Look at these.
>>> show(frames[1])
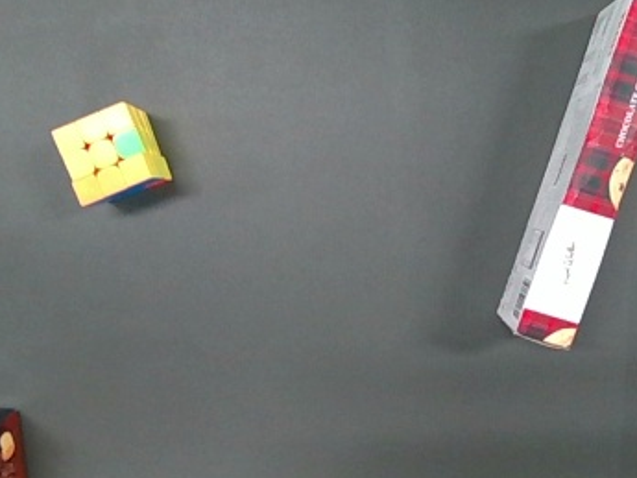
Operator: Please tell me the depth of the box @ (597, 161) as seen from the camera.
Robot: 463 mm
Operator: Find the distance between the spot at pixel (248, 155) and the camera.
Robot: 561 mm
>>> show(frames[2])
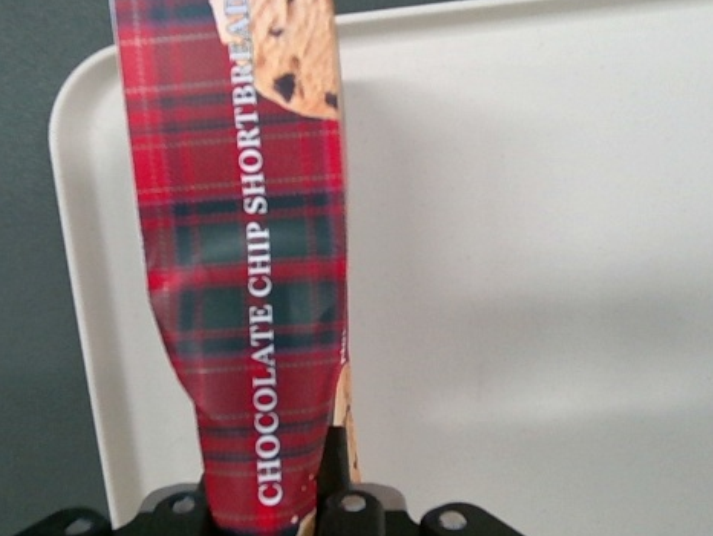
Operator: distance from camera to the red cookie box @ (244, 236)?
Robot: 103 mm
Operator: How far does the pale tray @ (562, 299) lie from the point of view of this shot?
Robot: 228 mm
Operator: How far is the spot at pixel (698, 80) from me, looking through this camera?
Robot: 221 mm
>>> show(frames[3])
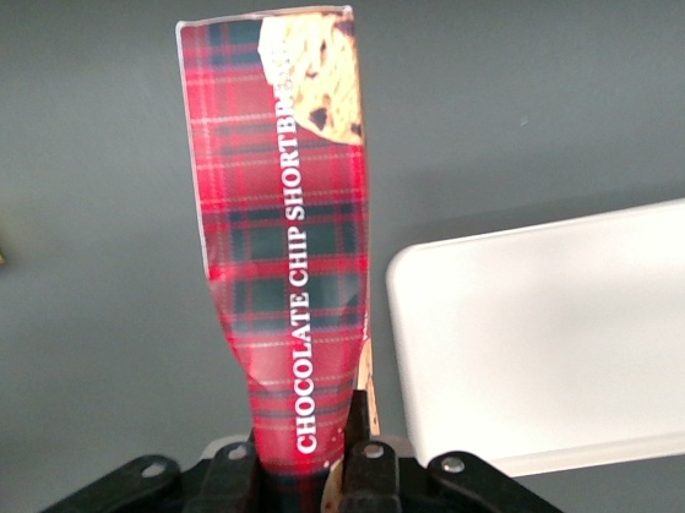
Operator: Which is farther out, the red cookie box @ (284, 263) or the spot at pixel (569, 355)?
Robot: the spot at pixel (569, 355)
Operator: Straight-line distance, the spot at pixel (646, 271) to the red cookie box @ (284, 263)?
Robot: 462 mm
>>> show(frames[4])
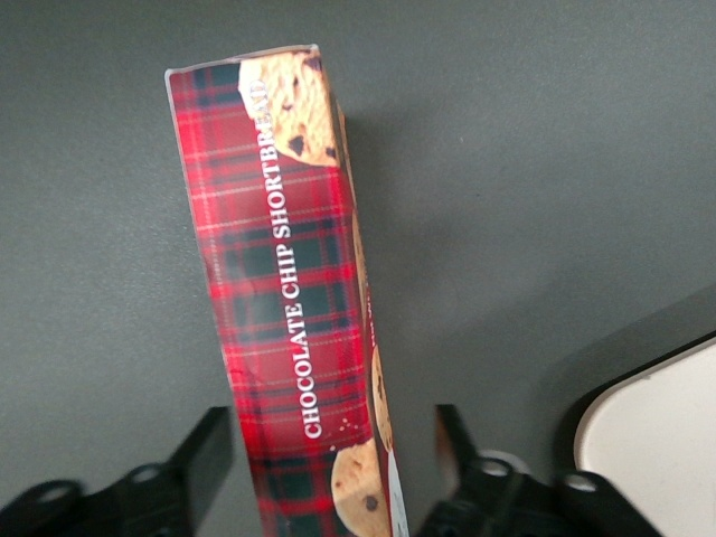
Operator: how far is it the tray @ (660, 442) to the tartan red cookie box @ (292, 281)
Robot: 200 mm
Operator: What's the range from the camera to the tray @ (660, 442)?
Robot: 204 mm
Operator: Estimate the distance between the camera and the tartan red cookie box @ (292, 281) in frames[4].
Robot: 110 mm
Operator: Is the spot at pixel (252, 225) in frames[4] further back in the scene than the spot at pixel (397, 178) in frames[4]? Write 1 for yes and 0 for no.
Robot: 0
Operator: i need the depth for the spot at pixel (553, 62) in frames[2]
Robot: 218 mm
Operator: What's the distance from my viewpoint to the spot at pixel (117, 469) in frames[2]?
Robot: 223 mm
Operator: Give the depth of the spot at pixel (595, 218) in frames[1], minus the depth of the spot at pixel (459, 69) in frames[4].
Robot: 278 mm
